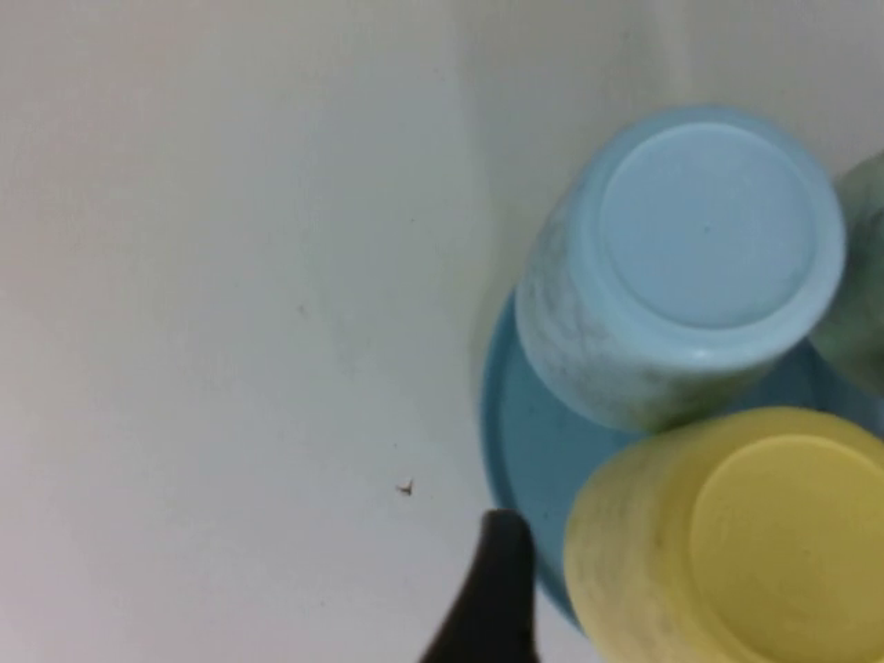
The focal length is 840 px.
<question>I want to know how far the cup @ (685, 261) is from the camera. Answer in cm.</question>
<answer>17.7</answer>
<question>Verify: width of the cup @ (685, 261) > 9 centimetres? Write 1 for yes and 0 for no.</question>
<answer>0</answer>
